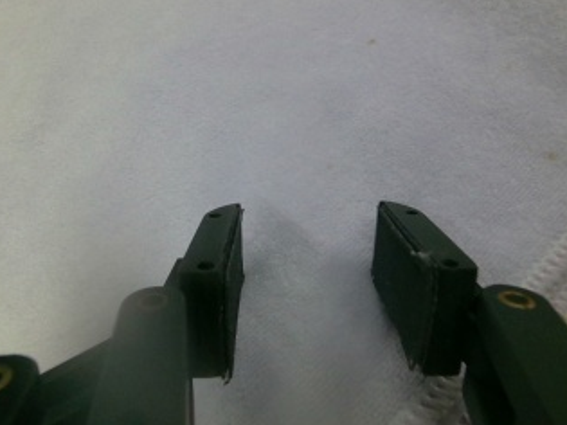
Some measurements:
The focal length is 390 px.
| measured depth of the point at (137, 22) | 202 mm |
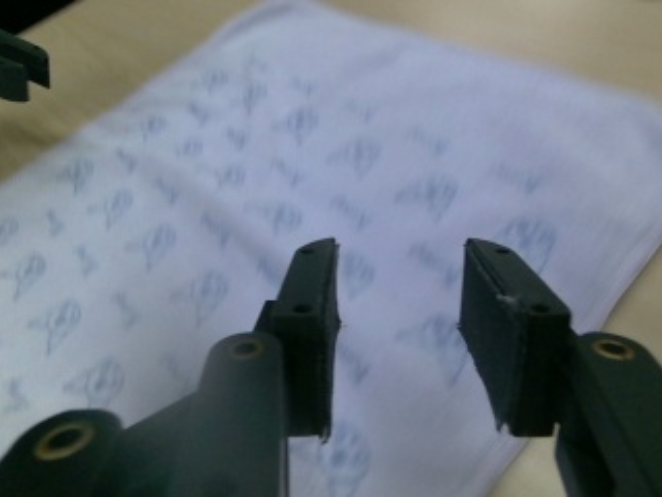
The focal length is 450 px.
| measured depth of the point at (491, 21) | 311 mm |
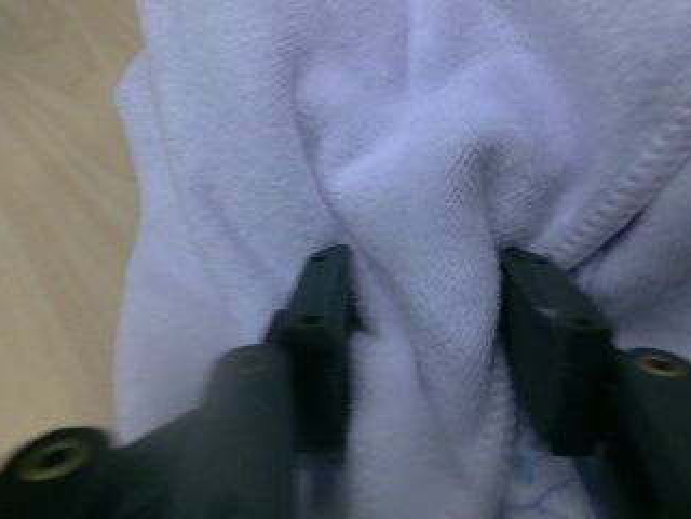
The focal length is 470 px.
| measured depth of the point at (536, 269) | 89 mm |
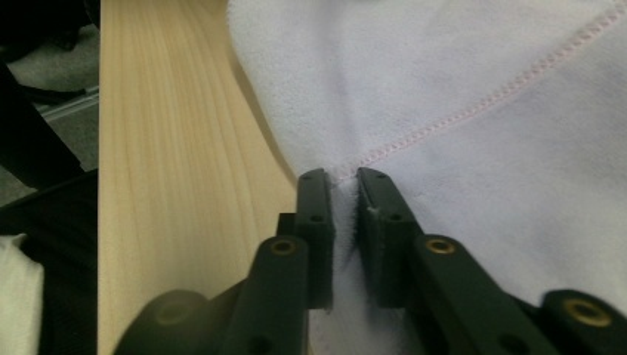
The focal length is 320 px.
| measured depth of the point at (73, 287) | 183 mm |
